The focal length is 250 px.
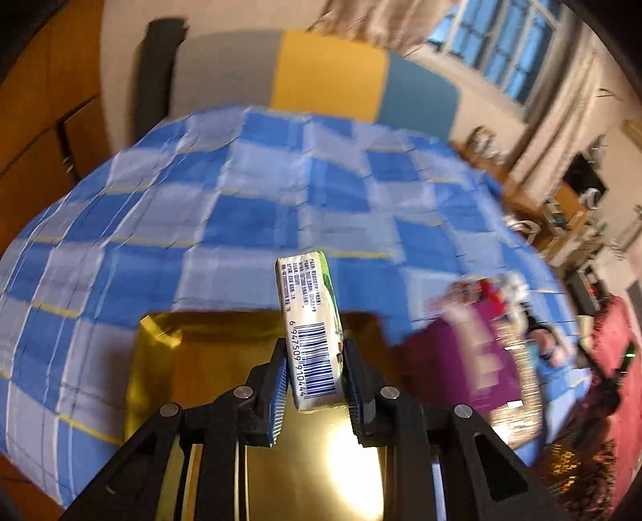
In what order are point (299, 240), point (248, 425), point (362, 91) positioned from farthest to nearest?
point (362, 91)
point (299, 240)
point (248, 425)

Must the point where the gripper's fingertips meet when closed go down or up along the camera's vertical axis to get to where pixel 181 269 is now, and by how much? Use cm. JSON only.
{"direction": "up", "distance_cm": 5.0}

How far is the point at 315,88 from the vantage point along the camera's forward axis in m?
0.655

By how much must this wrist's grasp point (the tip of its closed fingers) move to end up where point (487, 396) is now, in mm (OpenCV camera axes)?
(133, 55, 10)

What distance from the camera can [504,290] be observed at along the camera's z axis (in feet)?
1.254

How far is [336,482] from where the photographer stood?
0.201 m

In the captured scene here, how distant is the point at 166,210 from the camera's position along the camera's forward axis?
1.248ft

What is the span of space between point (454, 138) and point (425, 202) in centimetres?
97.7

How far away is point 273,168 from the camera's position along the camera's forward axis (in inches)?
19.37

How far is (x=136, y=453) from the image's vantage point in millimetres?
42

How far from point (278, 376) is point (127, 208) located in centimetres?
49.4

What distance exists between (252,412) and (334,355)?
45 millimetres

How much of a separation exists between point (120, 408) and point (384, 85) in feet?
3.581

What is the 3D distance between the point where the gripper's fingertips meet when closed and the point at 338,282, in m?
0.232

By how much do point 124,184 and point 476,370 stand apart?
2.286 ft

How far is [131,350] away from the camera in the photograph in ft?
0.800

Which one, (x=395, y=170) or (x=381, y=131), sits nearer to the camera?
(x=395, y=170)

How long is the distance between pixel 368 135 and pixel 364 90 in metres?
0.204

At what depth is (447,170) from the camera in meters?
0.602

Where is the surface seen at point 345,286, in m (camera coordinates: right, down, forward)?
(0.043, 0.010, 0.356)

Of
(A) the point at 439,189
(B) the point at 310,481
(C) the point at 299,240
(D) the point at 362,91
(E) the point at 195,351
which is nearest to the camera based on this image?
(B) the point at 310,481

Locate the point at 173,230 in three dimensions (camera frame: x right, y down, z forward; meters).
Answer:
(-0.235, -0.082, 0.355)

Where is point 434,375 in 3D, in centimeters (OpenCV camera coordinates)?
(10.2, 8.2, 18.3)

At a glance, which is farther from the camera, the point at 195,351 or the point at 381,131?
the point at 381,131

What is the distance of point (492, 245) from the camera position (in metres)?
0.520

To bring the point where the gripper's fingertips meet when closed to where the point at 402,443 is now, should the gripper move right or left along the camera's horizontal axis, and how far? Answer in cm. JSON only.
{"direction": "right", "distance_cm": 2.3}

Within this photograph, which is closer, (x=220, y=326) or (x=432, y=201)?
(x=220, y=326)
